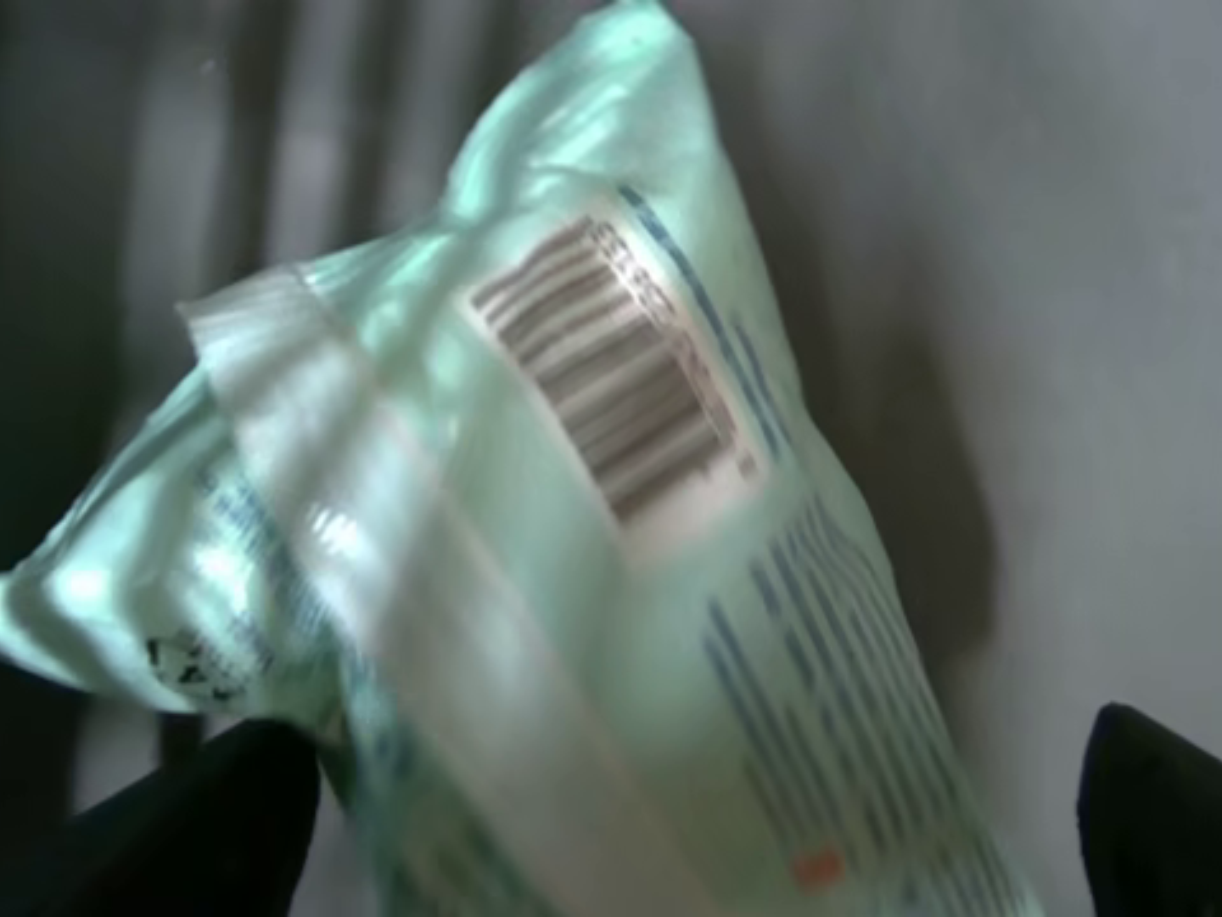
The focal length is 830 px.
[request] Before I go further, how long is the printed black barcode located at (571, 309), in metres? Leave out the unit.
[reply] 0.027
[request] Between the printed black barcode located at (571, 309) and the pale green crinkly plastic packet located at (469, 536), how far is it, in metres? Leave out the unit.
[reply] 0.024
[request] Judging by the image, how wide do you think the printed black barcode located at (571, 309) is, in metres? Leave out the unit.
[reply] 0.015
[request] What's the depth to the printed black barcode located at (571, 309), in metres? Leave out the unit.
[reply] 0.082
